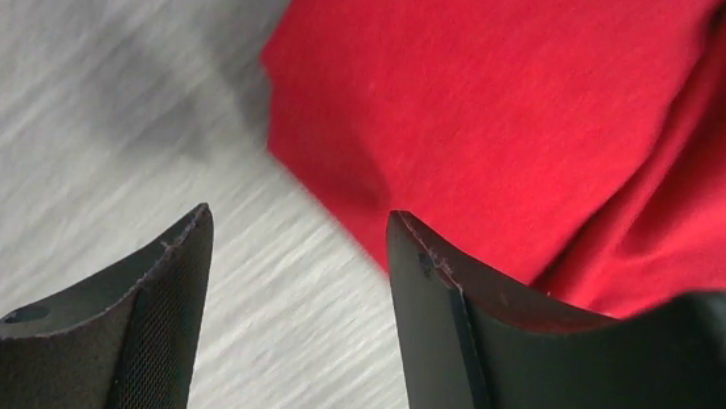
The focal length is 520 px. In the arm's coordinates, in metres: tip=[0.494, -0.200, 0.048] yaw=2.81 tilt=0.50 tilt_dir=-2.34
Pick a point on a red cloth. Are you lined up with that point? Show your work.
Red cloth: at (504, 67)
Spot straight below the gripper: (285, 175)
Gap right in the picture ≈ 0.068 m
Gap up in the picture ≈ 0.037 m
Picture right, in the arm's axes = (cos(yaw), sin(yaw)) = (cos(2.81), sin(2.81)) = (-0.946, 0.326)
Picture up, in the arm's axes = (-sin(yaw), cos(yaw)) = (-0.326, -0.946)
Move = gap right × picture right + gap up × picture up = 0.068 × (-0.946, 0.326) + 0.037 × (-0.326, -0.946) = (-0.076, -0.013) m
Goal = tip + move = (0.494, -0.200) + (-0.076, -0.013) = (0.418, -0.213) m
Length of the move = √((-0.076)² + (-0.013)²) = 0.077 m
Lined up (within 0.02 m)? 0.077 ≥ 0.02, so no
